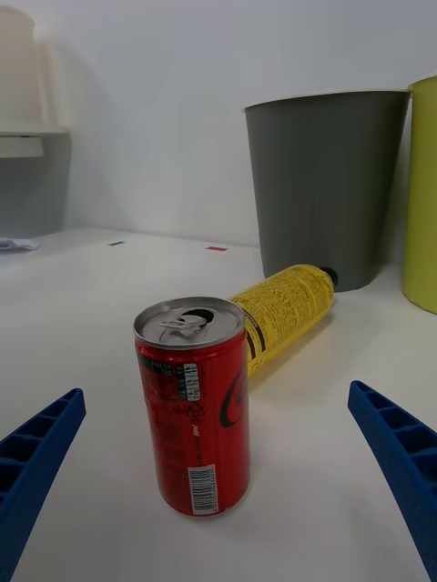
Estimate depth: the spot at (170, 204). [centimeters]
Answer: 80.3
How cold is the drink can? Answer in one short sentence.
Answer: I can't tell its temperature from a photo.
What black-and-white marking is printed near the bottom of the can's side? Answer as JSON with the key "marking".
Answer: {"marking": "barcode"}
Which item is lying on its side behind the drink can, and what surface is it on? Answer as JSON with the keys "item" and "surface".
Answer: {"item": "yellow bottle", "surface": "white surface"}
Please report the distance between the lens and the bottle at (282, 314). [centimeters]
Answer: 29.3
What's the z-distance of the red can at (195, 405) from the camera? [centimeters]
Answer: 15.2
